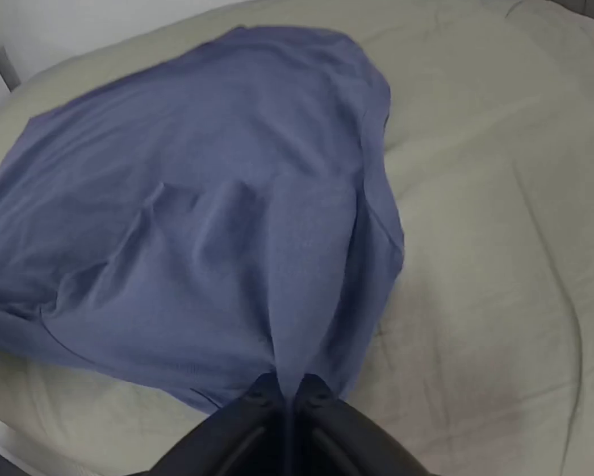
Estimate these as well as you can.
Estimate depth: the point at [203, 327]. 16.6 cm
Estimate depth: the point at [542, 277]. 16.3 cm
Estimate depth: the point at [100, 128]. 33.7 cm
Estimate depth: the point at [122, 37]. 98.8 cm
Estimate depth: the point at [510, 219]. 19.3 cm
